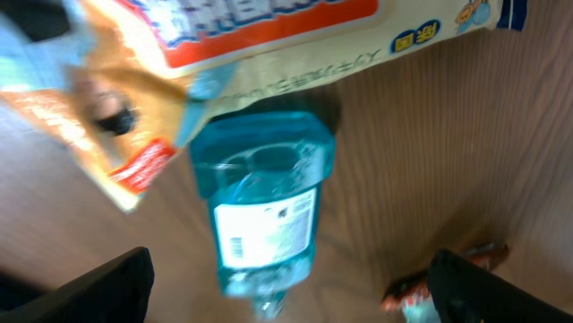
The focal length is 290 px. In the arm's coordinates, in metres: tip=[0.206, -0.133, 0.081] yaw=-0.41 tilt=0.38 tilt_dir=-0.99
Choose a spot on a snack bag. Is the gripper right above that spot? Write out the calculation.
Snack bag: pixel (268, 26)
Going straight down, the gripper lands at: (247, 159)
Gap right in the image ~ 0.011 m
Gap up in the image ~ 0.059 m
Image right, in the arm's axes = (cos(yaw), sin(yaw)) = (cos(-0.41), sin(-0.41)) = (0.917, -0.399)
Image up, in the arm's axes = (-sin(yaw), cos(yaw)) = (0.399, 0.917)
Move = gap right * image right + gap up * image up = 0.011 * (0.917, -0.399) + 0.059 * (0.399, 0.917) = (0.034, 0.050) m
Target = tip + move = (0.206, -0.133) + (0.034, 0.050) = (0.240, -0.083) m
Length of the move = sqrt(0.034**2 + 0.050**2) = 0.060 m
Lined up (within 0.02 m)? 0.060 >= 0.02, so no
